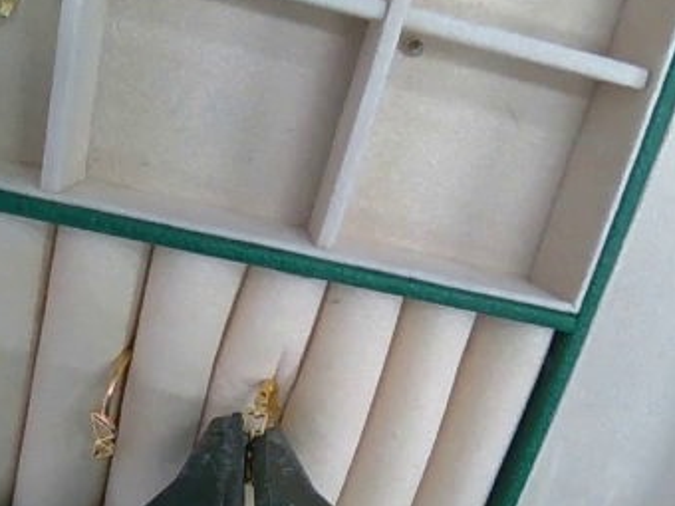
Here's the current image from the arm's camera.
In three-dimensional space, how far apart are the surface at (469, 110) and the surface at (523, 153)?
Answer: about 1.4 cm
Tell me the distance between the surface at (153, 139) and the surface at (453, 348).
Answer: about 6.8 cm
Please tell me the depth of the surface at (523, 153) as seen from the camera.
Answer: about 15.5 cm
what depth is the surface at (465, 28) at
Answer: about 13.3 cm
What's the z-distance of the surface at (469, 110) from the camera?
Answer: about 15.1 cm
i need the depth for the surface at (382, 189)
Answer: about 15.2 cm
distance from camera to the surface at (453, 348)?
Answer: about 14.8 cm
What's the depth to the surface at (153, 139)?
Answer: about 14.2 cm
